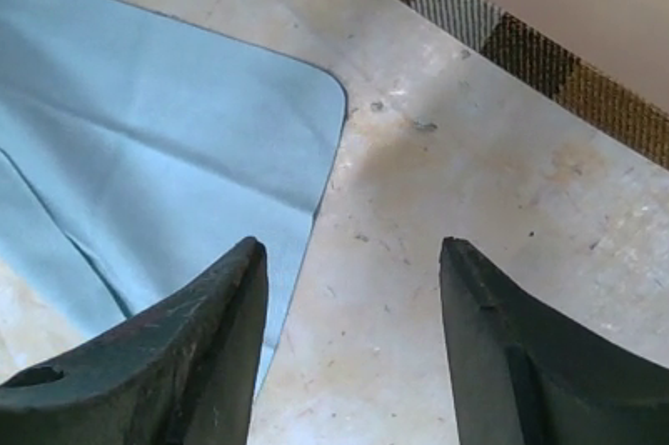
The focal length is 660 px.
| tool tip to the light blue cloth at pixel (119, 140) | 9.7 centimetres. |
